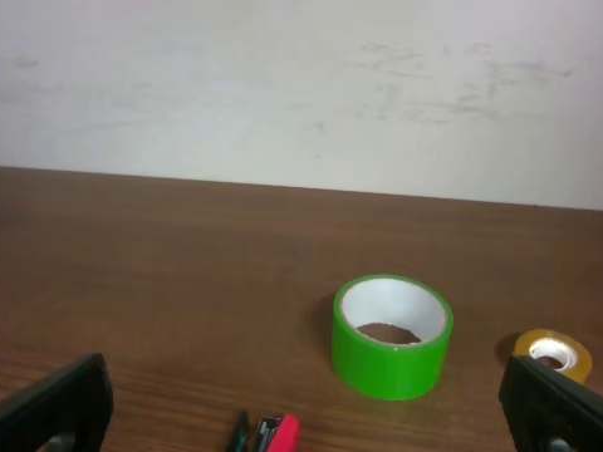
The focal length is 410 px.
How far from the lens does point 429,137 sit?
0.579 meters

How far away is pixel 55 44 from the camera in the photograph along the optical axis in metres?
0.608

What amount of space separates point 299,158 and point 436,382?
0.403m

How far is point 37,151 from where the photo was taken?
0.700m

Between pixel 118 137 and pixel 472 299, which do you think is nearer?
pixel 472 299

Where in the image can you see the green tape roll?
(392, 337)

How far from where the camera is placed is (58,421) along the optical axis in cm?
7.6

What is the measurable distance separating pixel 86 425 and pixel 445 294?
1.224ft

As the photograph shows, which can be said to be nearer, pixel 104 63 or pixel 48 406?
pixel 48 406

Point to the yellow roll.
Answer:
(552,357)

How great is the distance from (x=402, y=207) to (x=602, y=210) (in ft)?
0.959

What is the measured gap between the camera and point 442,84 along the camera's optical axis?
54.3cm

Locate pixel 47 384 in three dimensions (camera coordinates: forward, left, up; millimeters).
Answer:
(76, 47, -29)

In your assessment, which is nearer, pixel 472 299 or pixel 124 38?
pixel 472 299

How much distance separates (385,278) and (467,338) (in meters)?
0.091

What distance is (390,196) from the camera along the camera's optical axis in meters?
0.616

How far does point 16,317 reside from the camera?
14.82 inches

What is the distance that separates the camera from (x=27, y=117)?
2.205 feet

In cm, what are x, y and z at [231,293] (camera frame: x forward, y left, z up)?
(40.8, 6.9, -6.7)
